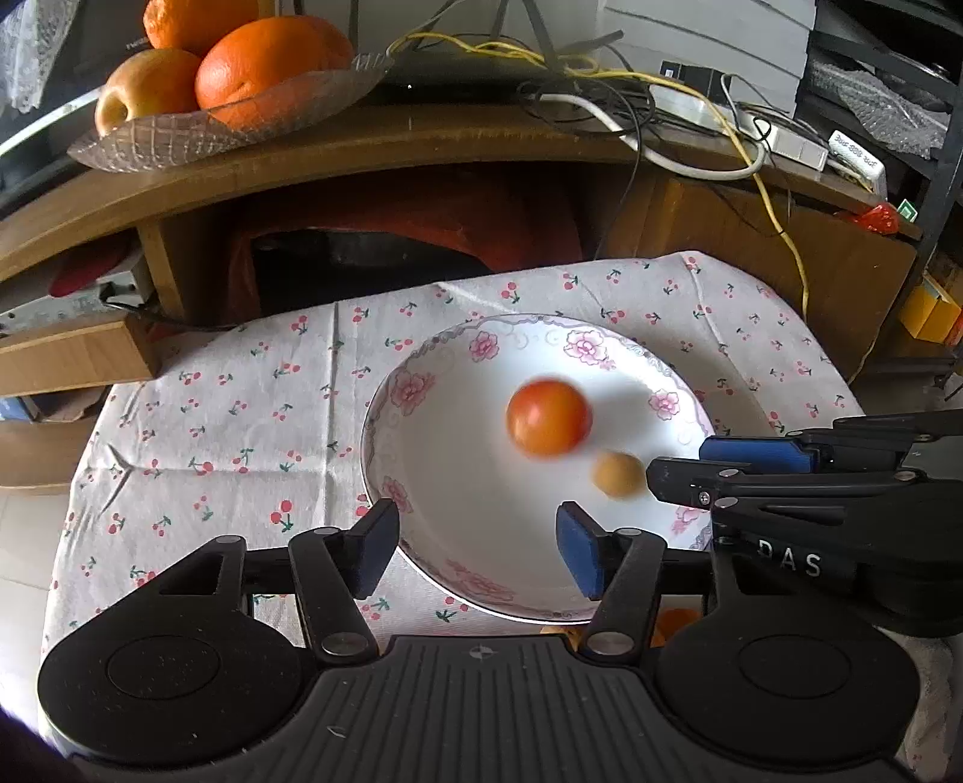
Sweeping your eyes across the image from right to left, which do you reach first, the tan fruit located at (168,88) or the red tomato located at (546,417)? the red tomato
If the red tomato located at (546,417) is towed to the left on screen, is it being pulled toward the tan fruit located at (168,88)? yes
